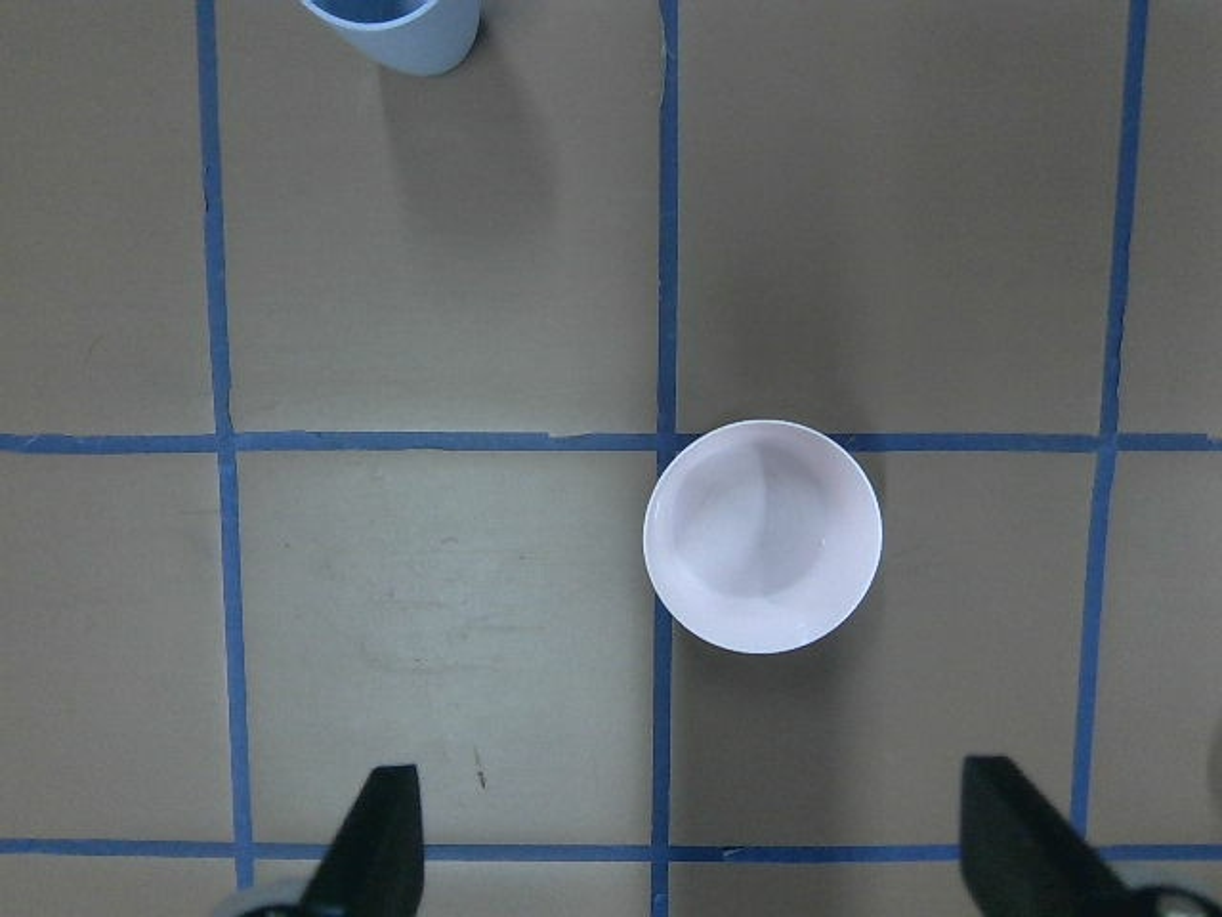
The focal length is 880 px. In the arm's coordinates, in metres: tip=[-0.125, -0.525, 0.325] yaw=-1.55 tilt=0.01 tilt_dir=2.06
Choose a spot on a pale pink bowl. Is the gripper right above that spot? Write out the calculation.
Pale pink bowl: at (764, 535)
Where the gripper would land: (646, 506)
Gap right in the image ~ 0.067 m
Gap up in the image ~ -0.021 m
Image right, in the arm's axes = (cos(yaw), sin(yaw)) = (cos(-1.55), sin(-1.55)) = (0.021, -1.000)
Image up, in the arm's axes = (-sin(yaw), cos(yaw)) = (1.000, 0.021)
Move = gap right * image right + gap up * image up = 0.067 * (0.021, -1.000) + (-0.021) * (1.000, 0.021) = (-0.020, -0.067) m
Target = tip + move = (-0.125, -0.525) + (-0.020, -0.067) = (-0.145, -0.592) m
Distance to move = sqrt((-0.020)**2 + (-0.067)**2) = 0.070 m
Lined up (within 0.02 m)? 0.070 >= 0.02, so no
